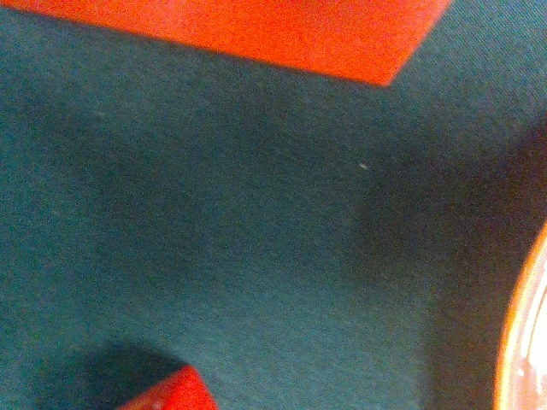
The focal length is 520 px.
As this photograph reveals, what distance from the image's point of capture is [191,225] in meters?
0.135

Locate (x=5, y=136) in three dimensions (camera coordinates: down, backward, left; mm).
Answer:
(-18, -136, 70)

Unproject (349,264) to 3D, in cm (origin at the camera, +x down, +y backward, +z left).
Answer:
(1.5, -13.4, -1.9)

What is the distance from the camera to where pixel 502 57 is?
132 mm

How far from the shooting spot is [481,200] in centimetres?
13.3

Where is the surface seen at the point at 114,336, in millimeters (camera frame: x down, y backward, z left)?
(34, -135, 41)

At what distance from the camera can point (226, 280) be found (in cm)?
13.5

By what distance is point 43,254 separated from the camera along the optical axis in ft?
0.445

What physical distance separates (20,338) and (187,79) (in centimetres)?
8.0

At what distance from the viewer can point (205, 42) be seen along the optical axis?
131 mm

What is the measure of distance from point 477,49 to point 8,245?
130mm

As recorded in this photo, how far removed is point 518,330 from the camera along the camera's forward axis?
130mm

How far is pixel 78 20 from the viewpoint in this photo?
134 millimetres

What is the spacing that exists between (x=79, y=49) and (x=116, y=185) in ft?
0.120

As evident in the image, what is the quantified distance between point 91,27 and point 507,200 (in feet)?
0.376

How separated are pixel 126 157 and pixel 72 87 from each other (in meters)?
0.023

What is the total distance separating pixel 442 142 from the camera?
13.3 cm

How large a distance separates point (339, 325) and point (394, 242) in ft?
0.085
